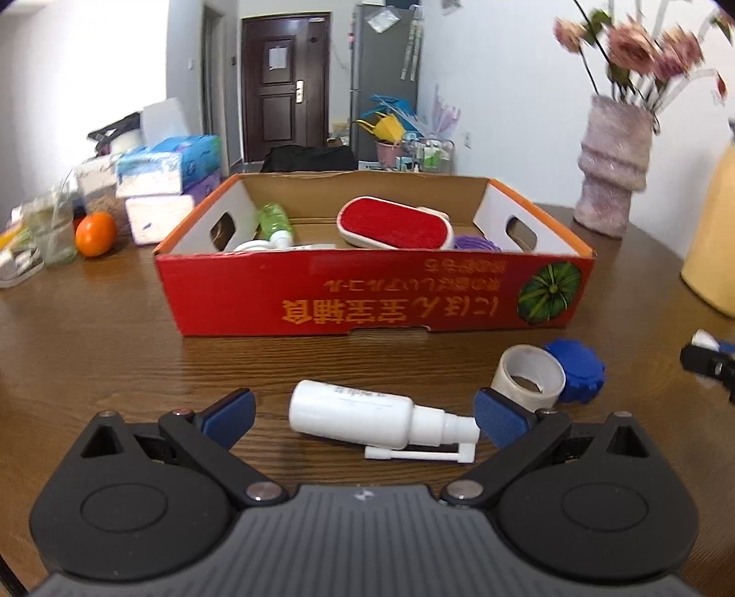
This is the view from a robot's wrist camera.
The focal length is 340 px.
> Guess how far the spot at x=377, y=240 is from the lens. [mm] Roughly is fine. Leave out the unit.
338
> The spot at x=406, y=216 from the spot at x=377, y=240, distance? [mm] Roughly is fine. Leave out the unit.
38
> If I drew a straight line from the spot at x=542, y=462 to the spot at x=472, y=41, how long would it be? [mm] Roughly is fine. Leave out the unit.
2061
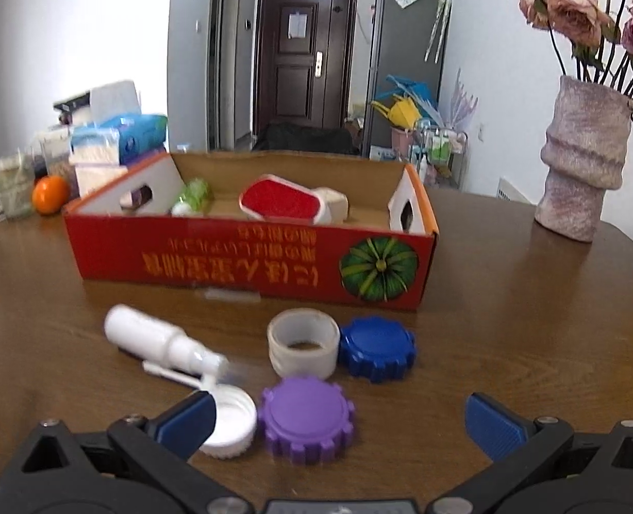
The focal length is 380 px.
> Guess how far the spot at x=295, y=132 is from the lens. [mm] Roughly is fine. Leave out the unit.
1771
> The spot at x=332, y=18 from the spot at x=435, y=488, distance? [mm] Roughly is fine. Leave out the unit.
4846
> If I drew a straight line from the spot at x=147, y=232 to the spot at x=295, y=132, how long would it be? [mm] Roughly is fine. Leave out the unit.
1584
